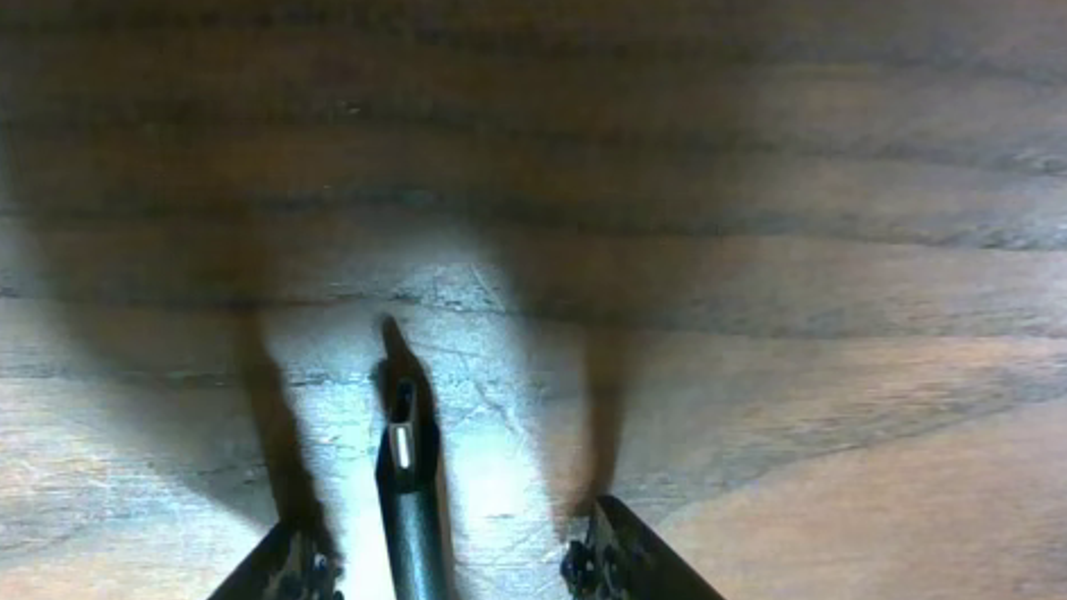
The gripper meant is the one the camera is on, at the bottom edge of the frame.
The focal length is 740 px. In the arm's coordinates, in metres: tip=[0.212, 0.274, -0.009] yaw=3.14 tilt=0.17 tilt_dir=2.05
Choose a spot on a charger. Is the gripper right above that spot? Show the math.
Charger: pixel (408, 476)
Where the gripper would land: (424, 568)
Offset right in the picture ≈ -0.002 m
Offset up in the picture ≈ 0.016 m
Picture right, in the arm's axes = (cos(yaw), sin(yaw)) = (cos(3.14), sin(3.14)) = (-1.000, 0.002)
Picture up, in the arm's axes = (-sin(yaw), cos(yaw)) = (-0.002, -1.000)
Move = offset right · picture right + offset up · picture up = -0.002 · (-1.000, 0.002) + 0.016 · (-0.002, -1.000) = (0.002, -0.016) m
New position = tip + move = (0.212, 0.274) + (0.002, -0.016) = (0.214, 0.258) m
Length of the move = √(0.002² + (-0.016)²) = 0.016 m
Lined up (within 0.02 m)? 0.016 < 0.02, so yes
